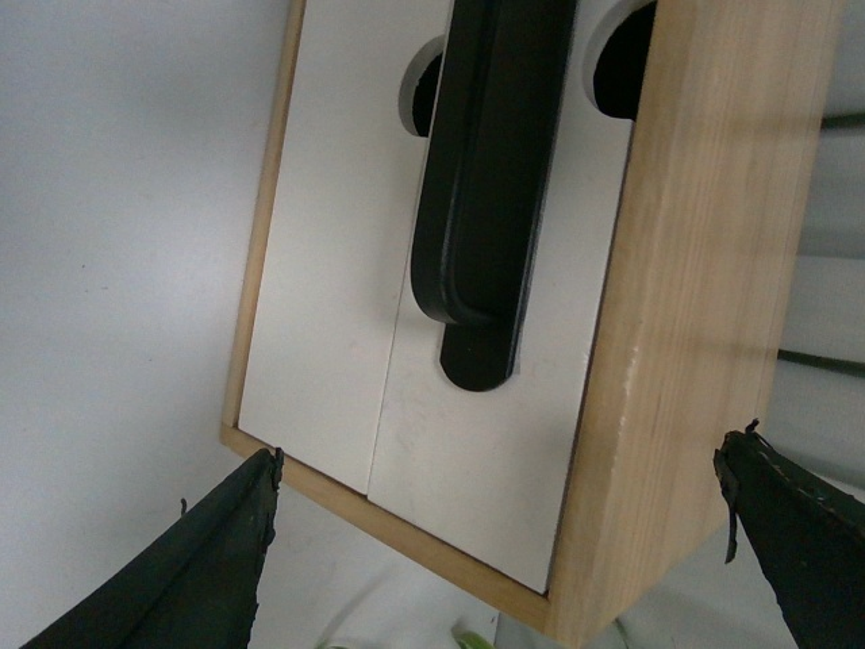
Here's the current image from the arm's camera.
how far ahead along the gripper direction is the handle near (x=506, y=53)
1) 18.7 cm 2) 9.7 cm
2
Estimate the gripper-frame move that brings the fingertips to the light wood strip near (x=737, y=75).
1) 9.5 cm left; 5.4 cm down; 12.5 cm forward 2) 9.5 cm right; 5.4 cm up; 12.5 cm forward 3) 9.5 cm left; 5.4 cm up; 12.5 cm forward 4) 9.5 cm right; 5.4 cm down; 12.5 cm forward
2
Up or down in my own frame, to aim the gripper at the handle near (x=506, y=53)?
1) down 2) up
2
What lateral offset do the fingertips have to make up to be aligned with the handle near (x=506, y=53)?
1.3 cm right.
